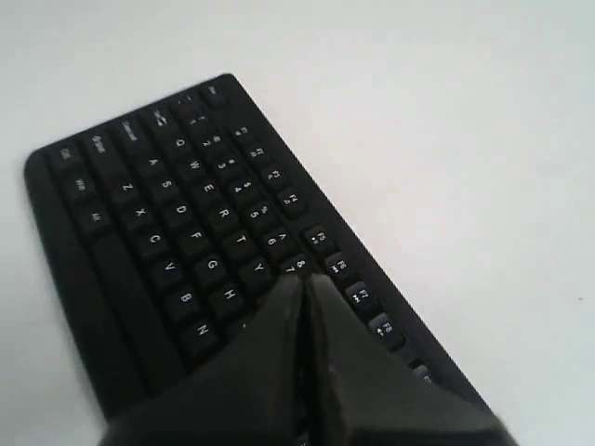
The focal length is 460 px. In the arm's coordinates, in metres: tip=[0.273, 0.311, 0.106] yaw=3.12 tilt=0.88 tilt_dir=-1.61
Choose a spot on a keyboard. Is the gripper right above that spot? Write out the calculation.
Keyboard: pixel (158, 213)
Going straight down, the gripper lands at: (288, 397)
Error right in the image ≈ -0.073 m
Error up in the image ≈ 0.089 m
Image right, in the arm's axes = (cos(yaw), sin(yaw)) = (cos(3.12), sin(3.12)) = (-1.000, 0.022)
Image up, in the arm's axes = (-sin(yaw), cos(yaw)) = (-0.022, -1.000)
Move = error right × image right + error up × image up = -0.073 × (-1.000, 0.022) + 0.089 × (-0.022, -1.000) = (0.071, -0.091) m
Goal = tip + move = (0.273, 0.311) + (0.071, -0.091) = (0.344, 0.220) m
Length of the move = √(0.071² + (-0.091)²) = 0.115 m
Lined up (within 0.02 m)? 0.115 ≥ 0.02, so no
